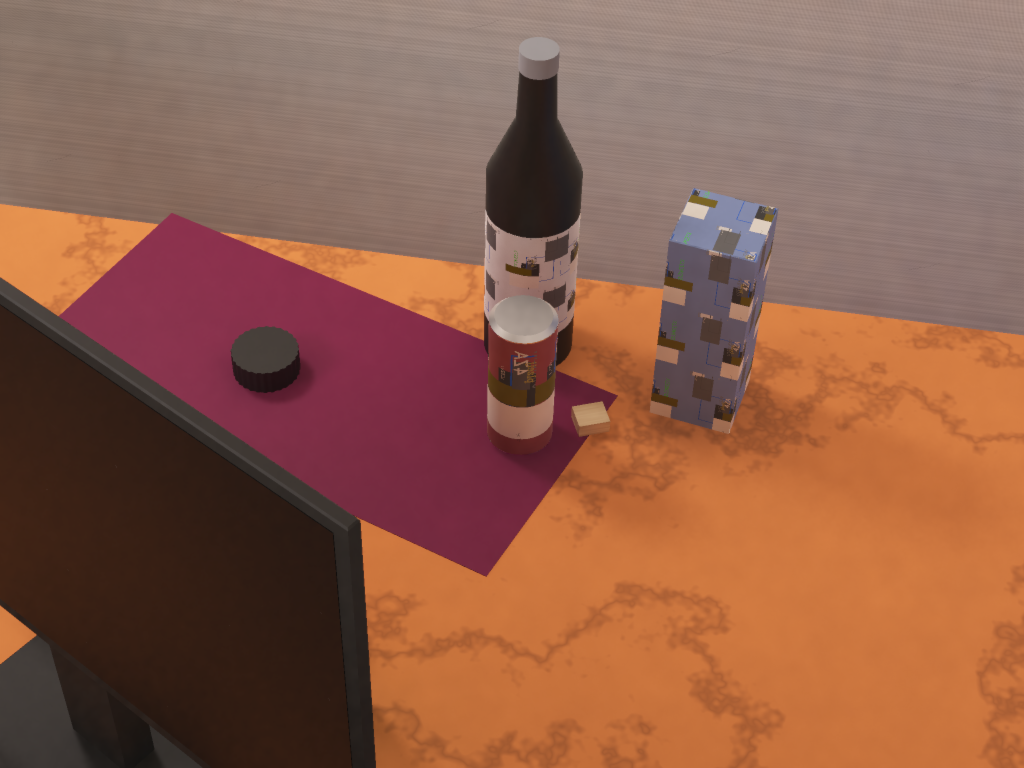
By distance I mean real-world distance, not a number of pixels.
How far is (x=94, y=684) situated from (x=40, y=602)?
8.3cm

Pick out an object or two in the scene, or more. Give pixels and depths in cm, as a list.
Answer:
- box [711,308]: 134.2 cm
- bottle [534,199]: 134.0 cm

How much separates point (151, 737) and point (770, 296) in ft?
3.247

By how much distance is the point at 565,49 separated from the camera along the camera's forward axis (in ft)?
5.782

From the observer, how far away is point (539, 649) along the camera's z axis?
4.189 feet

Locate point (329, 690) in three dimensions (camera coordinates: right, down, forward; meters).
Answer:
(-0.090, 0.150, 0.858)

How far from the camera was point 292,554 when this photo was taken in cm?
79.8

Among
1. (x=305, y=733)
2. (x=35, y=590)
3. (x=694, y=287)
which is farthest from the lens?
(x=694, y=287)

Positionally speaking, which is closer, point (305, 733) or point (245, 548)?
point (245, 548)

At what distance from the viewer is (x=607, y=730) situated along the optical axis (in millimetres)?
1230

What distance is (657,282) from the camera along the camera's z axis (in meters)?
1.963

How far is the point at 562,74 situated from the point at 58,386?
1011 mm

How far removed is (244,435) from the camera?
1417mm

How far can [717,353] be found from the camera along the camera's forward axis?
54.03 inches

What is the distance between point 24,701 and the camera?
48.20 inches

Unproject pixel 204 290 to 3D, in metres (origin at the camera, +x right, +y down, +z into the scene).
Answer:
(-0.271, -0.082, 1.537)

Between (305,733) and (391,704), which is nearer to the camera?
(305,733)

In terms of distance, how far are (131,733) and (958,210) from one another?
1.059m
